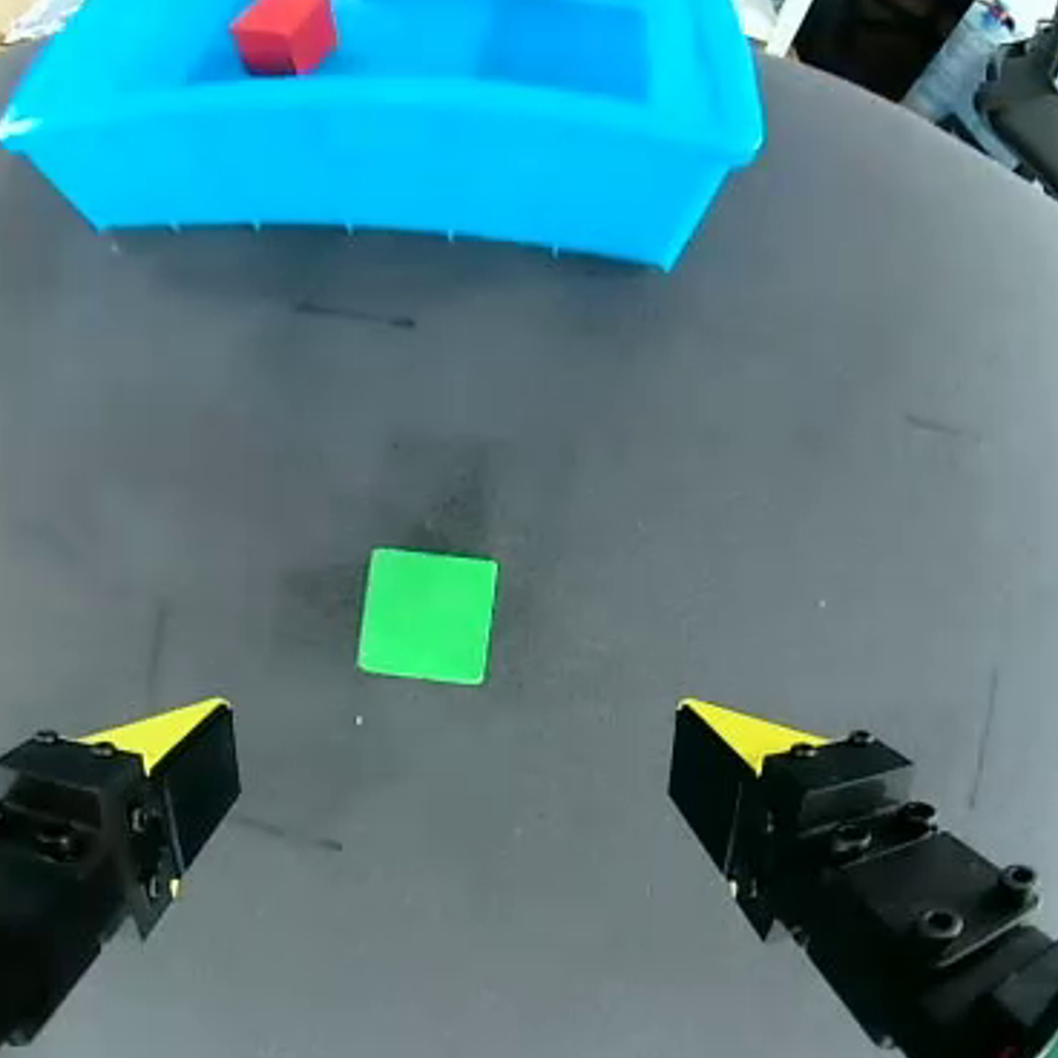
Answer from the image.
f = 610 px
The true width of the green cube is 2.9 centimeters.
Looking through the camera, the green cube is about 13.4 centimeters away.
